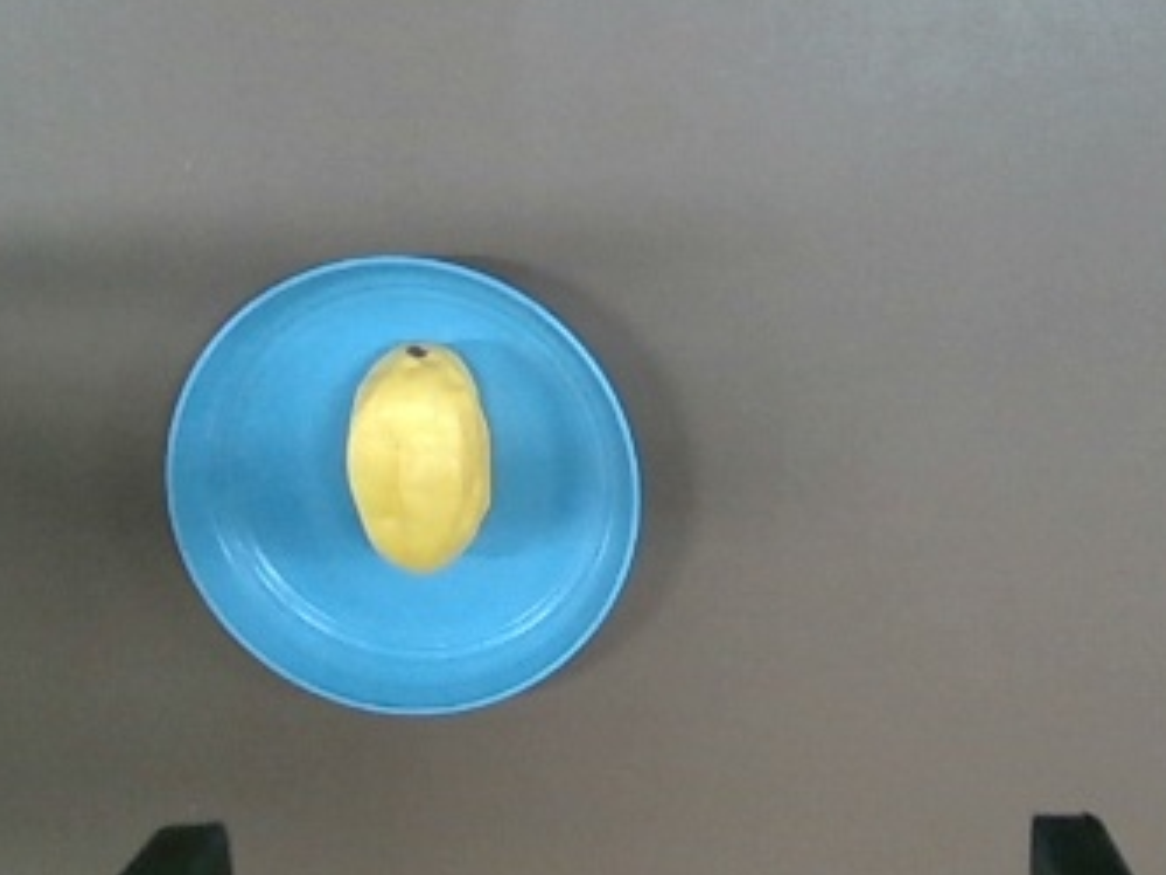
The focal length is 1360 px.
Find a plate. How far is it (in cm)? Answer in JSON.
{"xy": [358, 631], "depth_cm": 58.5}
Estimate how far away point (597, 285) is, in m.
0.563
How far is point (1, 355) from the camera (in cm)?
57.7
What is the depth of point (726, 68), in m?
0.545
